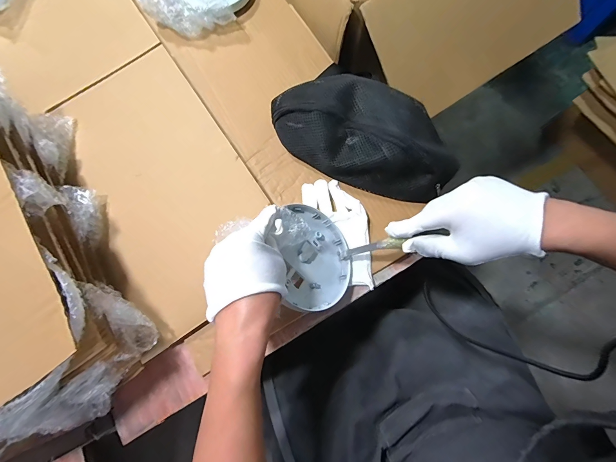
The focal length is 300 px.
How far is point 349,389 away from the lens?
45.6cm

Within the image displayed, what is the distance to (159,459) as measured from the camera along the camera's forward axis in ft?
3.158

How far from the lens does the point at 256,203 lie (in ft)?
1.410

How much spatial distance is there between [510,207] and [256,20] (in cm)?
51.4

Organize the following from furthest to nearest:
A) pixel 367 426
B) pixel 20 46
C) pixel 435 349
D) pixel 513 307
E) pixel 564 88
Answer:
pixel 564 88, pixel 513 307, pixel 20 46, pixel 435 349, pixel 367 426

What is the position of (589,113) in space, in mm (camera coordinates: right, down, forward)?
(810, -339, 893)

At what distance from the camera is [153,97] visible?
1.575 feet

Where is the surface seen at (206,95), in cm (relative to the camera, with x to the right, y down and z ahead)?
(-16.8, -22.4, 50.4)

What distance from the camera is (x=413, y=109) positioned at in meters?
0.446

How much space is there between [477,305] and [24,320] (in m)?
0.638

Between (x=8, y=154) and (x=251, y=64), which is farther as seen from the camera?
(x=251, y=64)

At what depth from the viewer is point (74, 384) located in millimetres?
311

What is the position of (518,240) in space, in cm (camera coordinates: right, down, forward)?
(19.4, 0.9, 28.2)

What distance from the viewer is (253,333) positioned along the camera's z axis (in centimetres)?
27.4

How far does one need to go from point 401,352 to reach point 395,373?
0.105ft

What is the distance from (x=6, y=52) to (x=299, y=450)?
0.774 metres

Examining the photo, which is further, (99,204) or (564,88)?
(564,88)

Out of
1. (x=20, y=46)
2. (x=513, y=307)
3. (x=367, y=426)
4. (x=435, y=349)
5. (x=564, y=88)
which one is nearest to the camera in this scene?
(x=367, y=426)

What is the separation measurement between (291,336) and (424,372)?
20.5cm

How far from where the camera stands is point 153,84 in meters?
0.481

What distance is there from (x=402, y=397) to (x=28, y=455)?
0.420 m

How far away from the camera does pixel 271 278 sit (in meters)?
0.293

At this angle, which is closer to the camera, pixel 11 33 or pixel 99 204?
pixel 99 204
